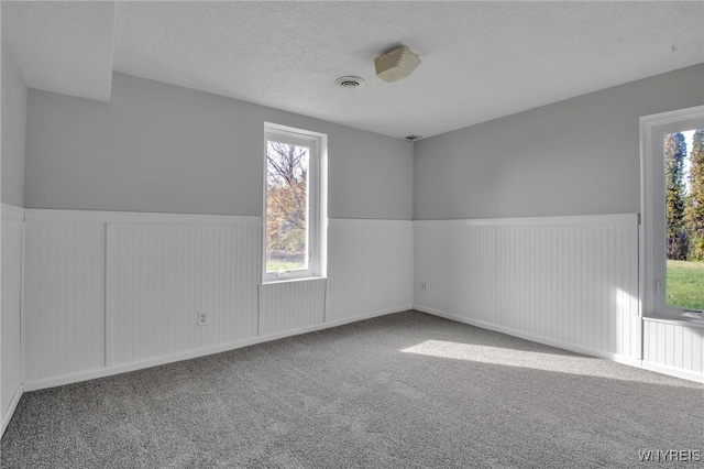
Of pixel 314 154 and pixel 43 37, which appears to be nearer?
pixel 43 37

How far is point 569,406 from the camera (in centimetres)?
223

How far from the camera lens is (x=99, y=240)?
2.65 m

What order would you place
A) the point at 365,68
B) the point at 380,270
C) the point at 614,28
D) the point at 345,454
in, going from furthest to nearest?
the point at 380,270
the point at 365,68
the point at 614,28
the point at 345,454

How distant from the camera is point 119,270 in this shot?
2.72 m

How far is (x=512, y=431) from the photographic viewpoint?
196 centimetres

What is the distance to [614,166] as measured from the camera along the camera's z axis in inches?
120

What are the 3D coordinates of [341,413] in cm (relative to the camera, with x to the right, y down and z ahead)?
(-6, 108, 214)

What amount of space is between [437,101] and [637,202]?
6.19ft

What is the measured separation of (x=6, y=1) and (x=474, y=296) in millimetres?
4303

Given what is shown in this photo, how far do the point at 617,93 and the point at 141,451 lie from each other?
4.20 metres

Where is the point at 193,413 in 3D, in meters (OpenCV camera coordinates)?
(-0.96, 1.08, 2.13)

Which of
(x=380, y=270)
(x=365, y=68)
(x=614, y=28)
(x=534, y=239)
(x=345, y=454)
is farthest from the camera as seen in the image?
(x=380, y=270)

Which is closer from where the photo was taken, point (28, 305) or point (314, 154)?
point (28, 305)

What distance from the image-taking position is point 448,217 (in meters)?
4.46

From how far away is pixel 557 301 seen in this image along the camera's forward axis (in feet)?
11.1

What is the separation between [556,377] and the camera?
8.79 ft

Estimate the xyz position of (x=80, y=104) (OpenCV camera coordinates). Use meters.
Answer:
(-2.01, -0.97, 2.63)

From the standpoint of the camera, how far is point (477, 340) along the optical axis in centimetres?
355

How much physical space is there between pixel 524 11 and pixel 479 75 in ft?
2.69

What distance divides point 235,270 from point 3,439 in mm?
1790

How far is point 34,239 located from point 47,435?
1.27 metres

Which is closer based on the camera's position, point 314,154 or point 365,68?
point 365,68
